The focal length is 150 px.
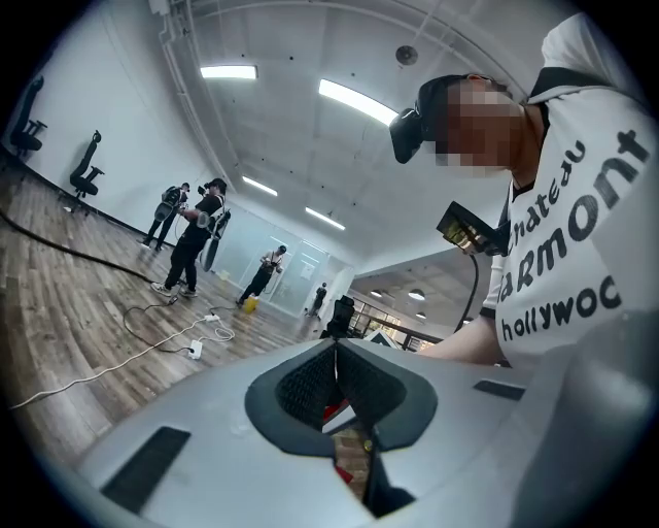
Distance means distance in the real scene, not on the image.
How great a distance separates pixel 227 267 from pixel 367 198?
15.423ft

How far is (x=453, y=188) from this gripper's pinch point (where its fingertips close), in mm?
3636

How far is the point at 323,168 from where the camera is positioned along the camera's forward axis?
3.641 m

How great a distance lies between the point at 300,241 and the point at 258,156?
3.081 meters

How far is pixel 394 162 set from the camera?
266.8 cm

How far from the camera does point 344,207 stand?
4757 mm

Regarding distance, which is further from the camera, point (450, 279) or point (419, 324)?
point (419, 324)

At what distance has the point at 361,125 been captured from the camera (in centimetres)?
225.0

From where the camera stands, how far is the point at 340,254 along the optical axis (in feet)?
17.717

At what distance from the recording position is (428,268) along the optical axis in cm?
506.3

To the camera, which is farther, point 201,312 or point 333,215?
point 333,215

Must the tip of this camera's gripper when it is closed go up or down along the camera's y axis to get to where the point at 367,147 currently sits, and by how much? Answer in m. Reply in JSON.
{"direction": "up", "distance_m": 2.369}

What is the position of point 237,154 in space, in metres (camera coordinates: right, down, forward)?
(-3.271, -3.735, 4.142)

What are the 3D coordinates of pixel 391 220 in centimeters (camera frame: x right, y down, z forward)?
(168.0, -127.3, 427.1)

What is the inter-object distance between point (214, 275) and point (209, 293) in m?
1.914

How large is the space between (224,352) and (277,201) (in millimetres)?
5223

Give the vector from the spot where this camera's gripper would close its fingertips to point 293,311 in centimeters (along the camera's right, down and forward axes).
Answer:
(-124.5, 143.9, 454.4)

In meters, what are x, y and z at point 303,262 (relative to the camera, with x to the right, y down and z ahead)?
(-1.001, -0.053, 5.052)

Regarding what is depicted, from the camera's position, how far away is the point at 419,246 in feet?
8.697

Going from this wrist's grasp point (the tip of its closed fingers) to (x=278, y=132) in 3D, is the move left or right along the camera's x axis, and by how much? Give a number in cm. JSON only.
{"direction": "left", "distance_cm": 133.7}

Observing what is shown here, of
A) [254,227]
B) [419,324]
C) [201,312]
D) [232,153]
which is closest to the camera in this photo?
[201,312]

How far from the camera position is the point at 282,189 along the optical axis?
5.132 metres

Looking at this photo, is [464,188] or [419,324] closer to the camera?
[464,188]

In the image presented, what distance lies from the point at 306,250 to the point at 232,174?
358.2 centimetres

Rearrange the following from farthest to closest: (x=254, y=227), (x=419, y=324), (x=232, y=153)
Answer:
(x=419, y=324), (x=254, y=227), (x=232, y=153)

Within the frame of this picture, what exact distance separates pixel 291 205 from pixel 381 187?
10.811 ft

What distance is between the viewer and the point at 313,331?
3904 millimetres
